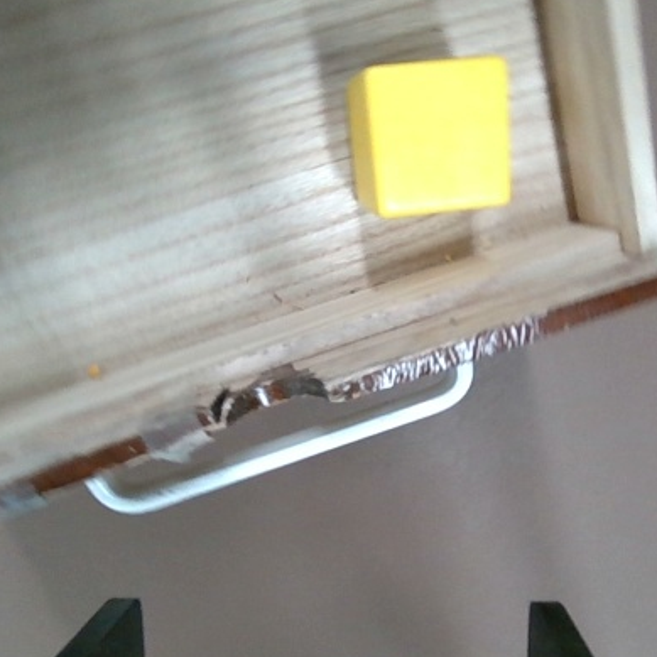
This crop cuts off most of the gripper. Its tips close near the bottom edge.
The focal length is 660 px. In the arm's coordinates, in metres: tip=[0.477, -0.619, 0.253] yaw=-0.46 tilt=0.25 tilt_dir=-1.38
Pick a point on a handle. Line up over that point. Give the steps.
Handle: pixel (245, 465)
Where the gripper would land: (308, 456)
Error right in the picture ≈ -0.027 m
Error up in the picture ≈ -0.002 m
Picture right, in the arm's axes = (cos(yaw), sin(yaw)) = (cos(-0.46), sin(-0.46)) = (0.896, -0.444)
Picture up, in the arm's axes = (-sin(yaw), cos(yaw)) = (0.444, 0.896)
Move = error right × picture right + error up × picture up = -0.027 × (0.896, -0.444) + (-0.002) × (0.444, 0.896) = (-0.025, 0.010) m
Target = tip + move = (0.477, -0.619) + (-0.025, 0.010) = (0.452, -0.609) m
Length of the move = √((-0.025)² + 0.010²) = 0.027 m
Lined up to begin with (within 0.02 m)? 0.027 ≥ 0.02, so no
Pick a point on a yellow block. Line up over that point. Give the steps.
Yellow block: pixel (429, 120)
Where the gripper would land: (308, 456)
Error right in the picture ≈ 0.046 m
Error up in the picture ≈ 0.130 m
Picture right, in the arm's axes = (cos(yaw), sin(yaw)) = (cos(-0.46), sin(-0.46)) = (0.896, -0.444)
Picture up, in the arm's axes = (-sin(yaw), cos(yaw)) = (0.444, 0.896)
Move = error right × picture right + error up × picture up = 0.046 × (0.896, -0.444) + 0.130 × (0.444, 0.896) = (0.099, 0.096) m
Target = tip + move = (0.477, -0.619) + (0.099, 0.096) = (0.576, -0.523) m
Length of the move = √(0.099² + 0.096²) = 0.138 m
Lined up to begin with (within 0.02 m)? 0.138 ≥ 0.02, so no
